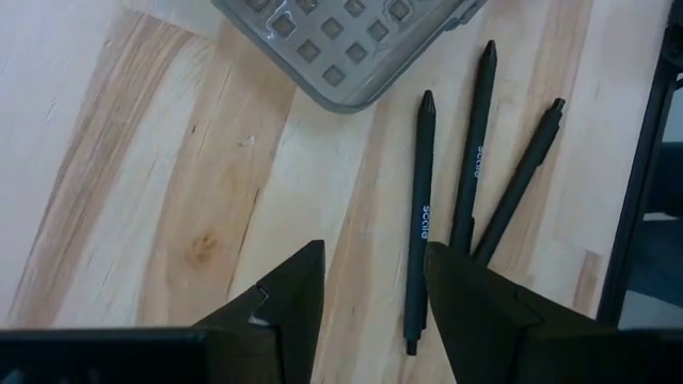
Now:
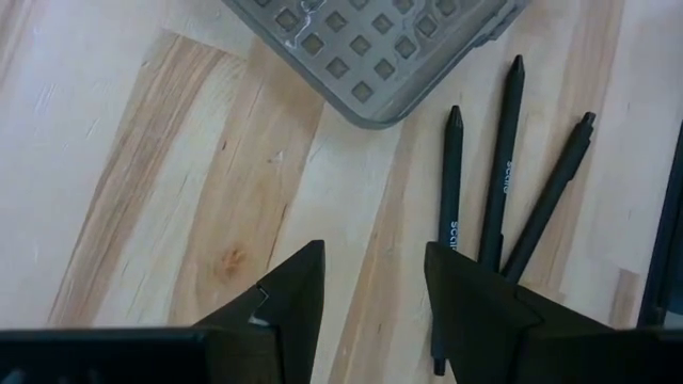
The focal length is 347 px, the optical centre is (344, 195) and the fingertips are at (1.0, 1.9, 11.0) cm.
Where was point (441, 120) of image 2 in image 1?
[413, 105]
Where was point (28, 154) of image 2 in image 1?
out of view
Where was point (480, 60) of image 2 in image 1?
[453, 44]
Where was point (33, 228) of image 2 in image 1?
out of view
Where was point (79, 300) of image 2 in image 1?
[43, 290]
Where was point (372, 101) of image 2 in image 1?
[344, 85]
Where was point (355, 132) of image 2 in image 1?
[327, 117]
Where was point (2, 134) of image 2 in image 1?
out of view
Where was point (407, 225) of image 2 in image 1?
[380, 209]
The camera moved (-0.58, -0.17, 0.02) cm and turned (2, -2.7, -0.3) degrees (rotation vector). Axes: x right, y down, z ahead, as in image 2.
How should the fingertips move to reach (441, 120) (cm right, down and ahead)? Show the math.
Match in image 1: (413, 105)
Lens distortion: small
Without the rotation = (413, 105) rotated by (-2, 2.7, 0.3) degrees = (430, 117)
Parallax in x = 430 − 441 = -11 px
Pixels from centre = 430 − 344 = 86 px
Depth = (focal length × move right − pixels from centre × move ahead) ÷ parallax = (347 × (-0.58) − 86 × 0.02) ÷ (-11) = (-201.26 − 1.72) ÷ (-11) = -202.98 ÷ (-11) = 18.5 cm
Right of the camera = (x − centre x) × depth ÷ focal length = (441 − 344) × 18.5 ÷ 347 = 5.2 cm
Down from the camera = (y − centre y) × depth ÷ focal length = (120 − 195) × 18.5 ÷ 347 = -4.0 cm
Offset = (right, down, depth) − fingertips = (5.2, -4.0, 18.5) − (1.0, 1.9, 11.0) = (4.2, -5.9, 7.5) cm
Is that point where the fingertips would close? no
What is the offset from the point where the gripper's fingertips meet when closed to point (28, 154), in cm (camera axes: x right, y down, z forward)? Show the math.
Match in image 1: out of view, so can't triangulate
Depth by eye ≈ 15.2 cm
Right of the camera ≈ -14.1 cm
Down from the camera ≈ -1.9 cm
Offset = (right, down, depth) − fingertips = (-14.1, -1.9, 15.2) − (1.0, 1.9, 11.0) = (-15.1, -3.8, 4.2) cm
Is that point where the fingertips would close? no
